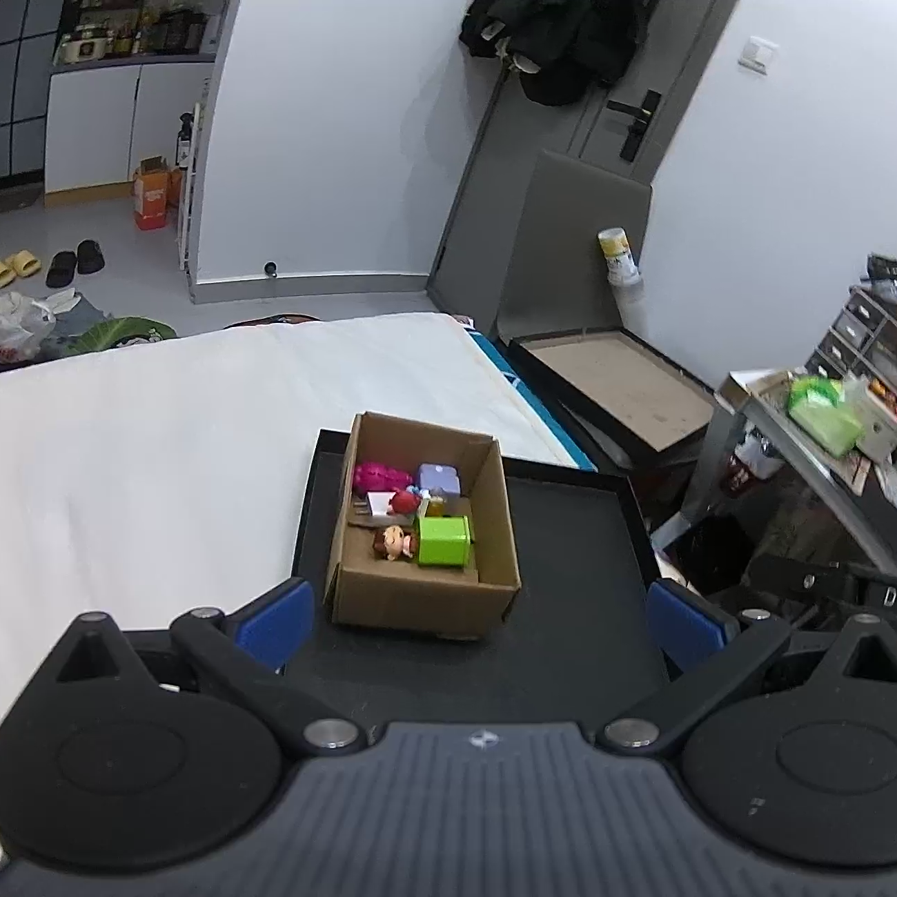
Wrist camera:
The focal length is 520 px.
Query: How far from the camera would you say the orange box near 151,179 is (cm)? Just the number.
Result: 151.6
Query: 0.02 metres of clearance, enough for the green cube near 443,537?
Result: No.
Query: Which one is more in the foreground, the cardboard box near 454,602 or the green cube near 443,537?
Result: cardboard box
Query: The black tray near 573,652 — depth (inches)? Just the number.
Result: 19.3
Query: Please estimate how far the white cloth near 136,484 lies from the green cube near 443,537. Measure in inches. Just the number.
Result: 13.2
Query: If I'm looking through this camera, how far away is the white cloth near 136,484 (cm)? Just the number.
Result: 45.8
